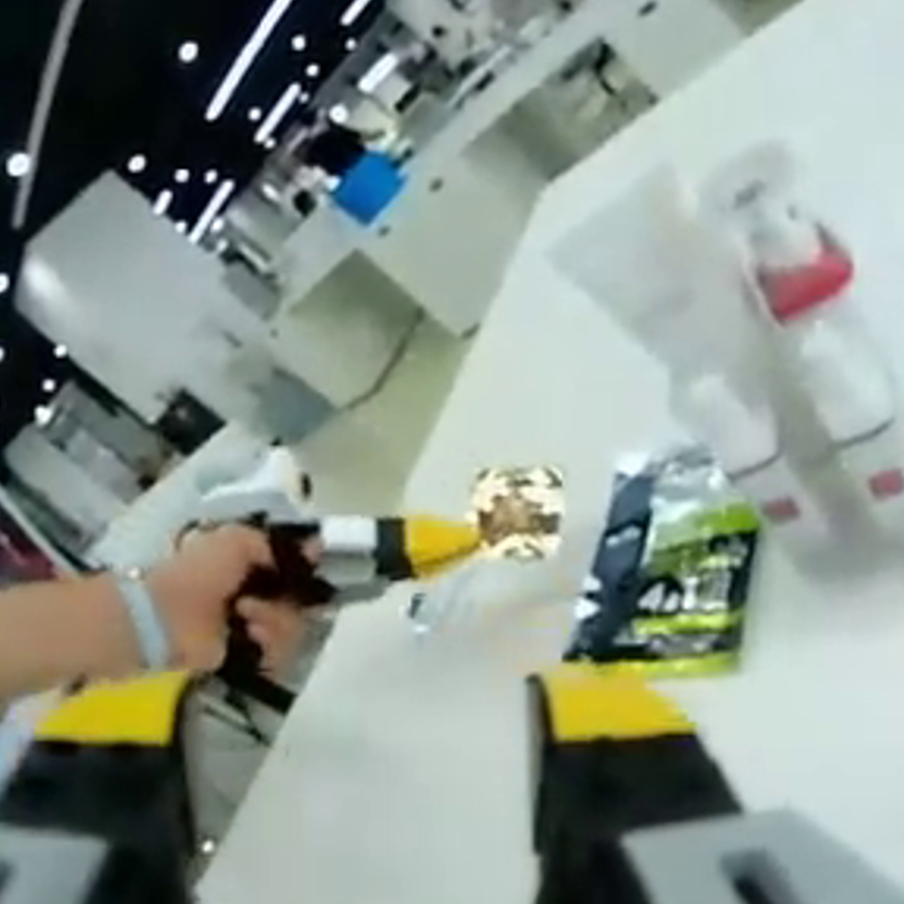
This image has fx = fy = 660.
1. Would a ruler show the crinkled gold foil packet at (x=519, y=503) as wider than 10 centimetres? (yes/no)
no
